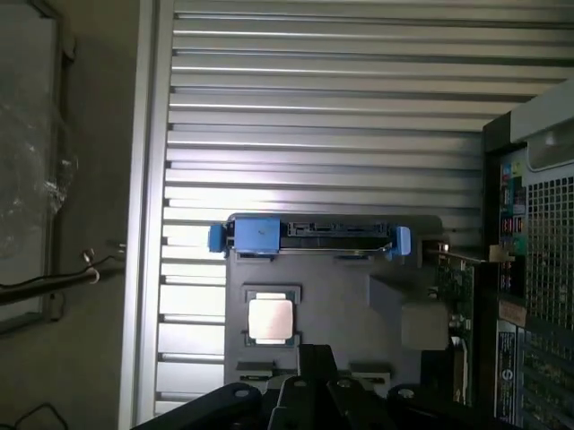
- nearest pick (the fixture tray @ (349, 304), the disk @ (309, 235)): The disk.
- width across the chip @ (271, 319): 41 mm.
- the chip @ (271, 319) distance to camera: 333 mm.
